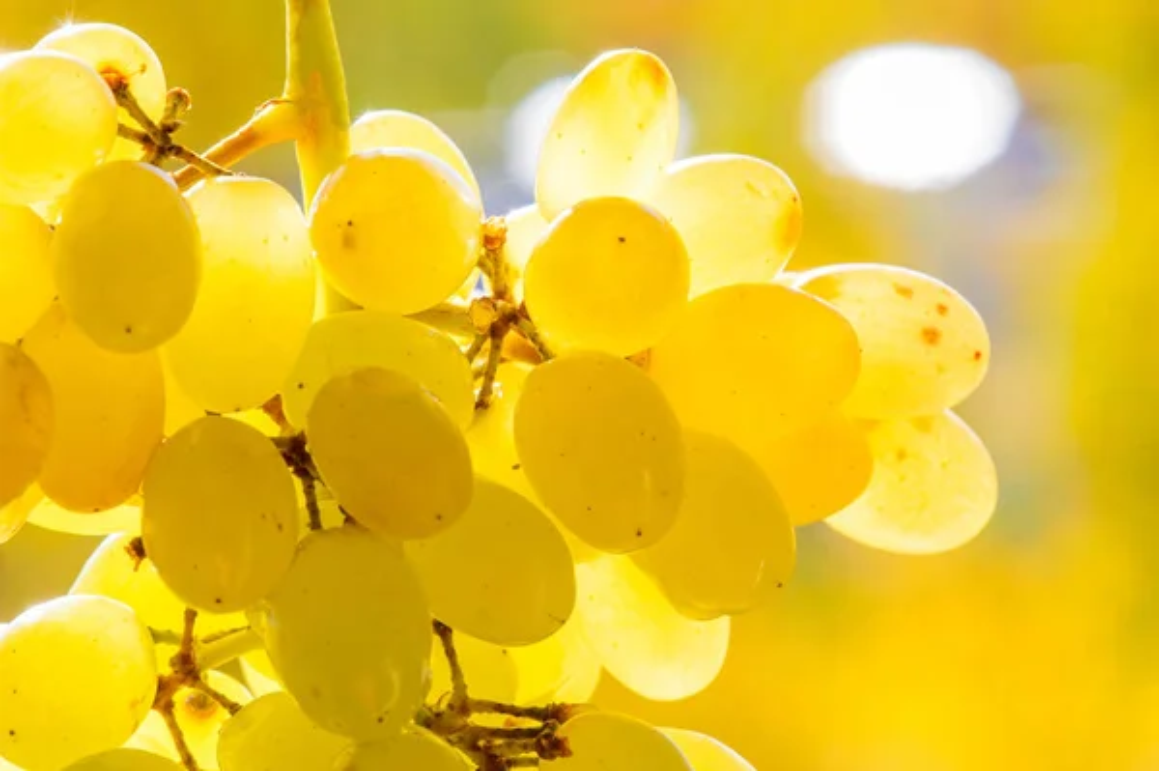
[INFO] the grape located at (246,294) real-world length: 2.3 cm
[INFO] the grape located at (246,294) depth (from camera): 18.9 cm
